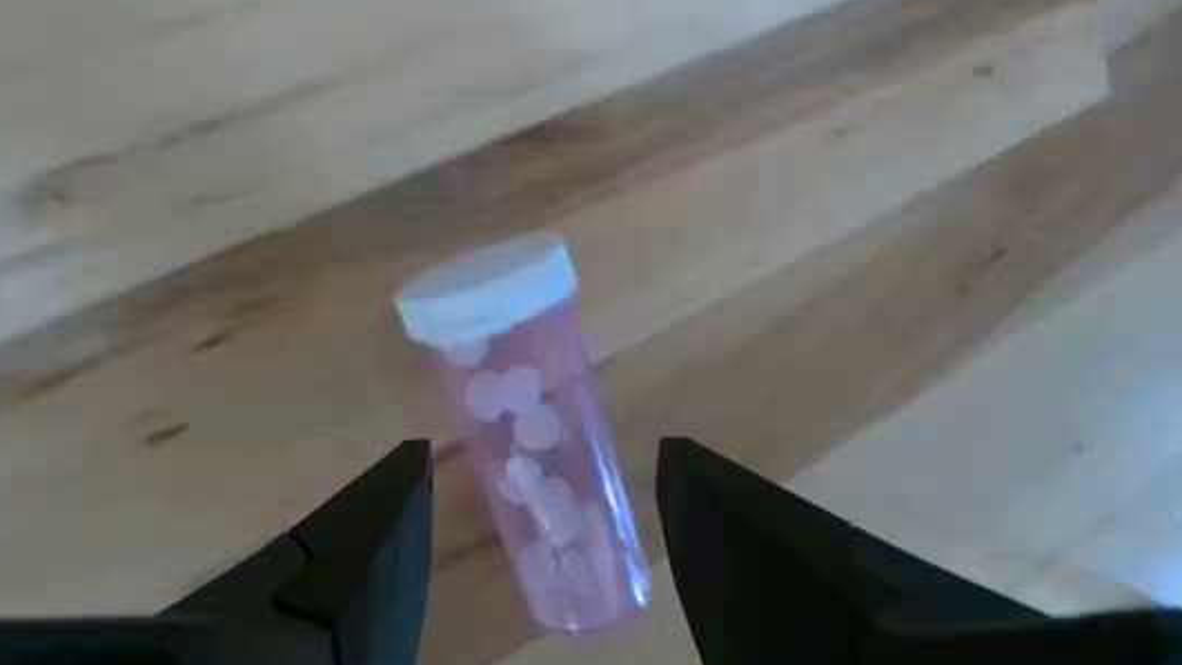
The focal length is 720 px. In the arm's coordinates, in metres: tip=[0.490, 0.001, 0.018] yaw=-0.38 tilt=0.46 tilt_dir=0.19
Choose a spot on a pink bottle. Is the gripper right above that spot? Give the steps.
Pink bottle: pixel (490, 305)
Spot straight below the gripper: (518, 443)
Offset right in the picture ≈ -0.008 m
Offset up in the picture ≈ 0.024 m
Picture right, in the arm's axes = (cos(yaw), sin(yaw)) = (cos(-0.38), sin(-0.38)) = (0.929, -0.371)
Picture up, in the arm's axes = (-sin(yaw), cos(yaw)) = (0.371, 0.929)
Move = offset right × picture right + offset up × picture up = -0.008 × (0.929, -0.371) + 0.024 × (0.371, 0.929) = (0.001, 0.025) m
New position = tip + move = (0.490, 0.001) + (0.001, 0.025) = (0.491, 0.026) m
Length of the move = √(0.001² + 0.025²) = 0.025 m
Lined up (within 0.02 m)? 0.025 ≥ 0.02, so no
